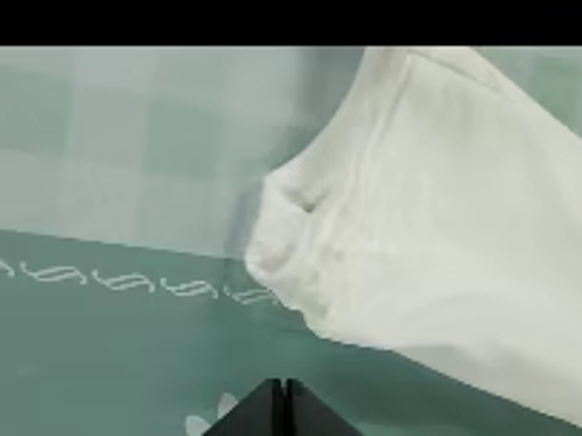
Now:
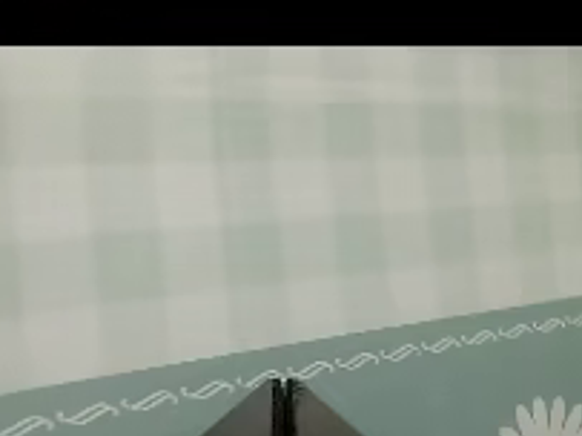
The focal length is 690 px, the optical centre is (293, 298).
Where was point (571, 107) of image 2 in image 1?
out of view
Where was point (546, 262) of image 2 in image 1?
out of view
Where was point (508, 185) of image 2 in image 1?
out of view
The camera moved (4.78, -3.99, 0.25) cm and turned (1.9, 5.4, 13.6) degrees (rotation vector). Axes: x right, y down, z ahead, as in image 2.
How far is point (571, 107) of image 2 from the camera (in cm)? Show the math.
Match in image 1: out of view, so can't triangulate
Estimated depth ≈ 54.0 cm
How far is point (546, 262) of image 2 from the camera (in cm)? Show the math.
Match in image 1: out of view, so can't triangulate
Estimated depth ≈ 51.9 cm
